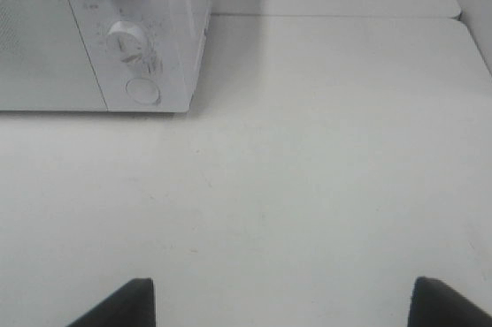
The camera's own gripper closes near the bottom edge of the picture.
How far ahead of the fingertips is the round button at 142,90, measured along the gripper's pointing direction? About 0.40 meters
If you want to line up with the round button at 142,90, is it a left or a right move? Left
